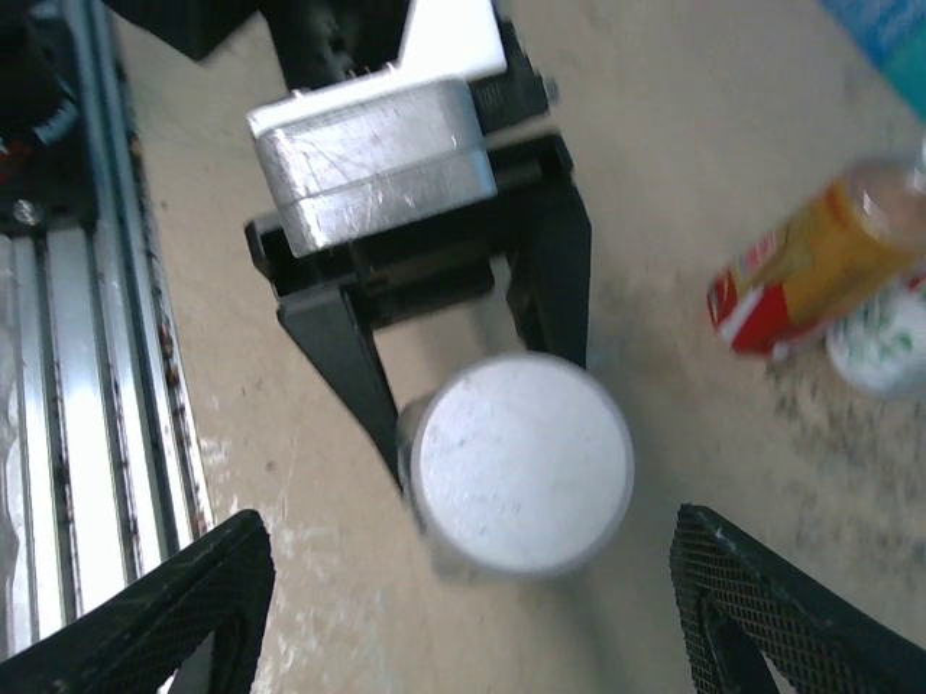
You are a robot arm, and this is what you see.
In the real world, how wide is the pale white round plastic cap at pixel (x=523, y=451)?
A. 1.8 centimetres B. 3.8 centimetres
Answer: B.
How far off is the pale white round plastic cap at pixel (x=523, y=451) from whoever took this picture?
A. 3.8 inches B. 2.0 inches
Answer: A.
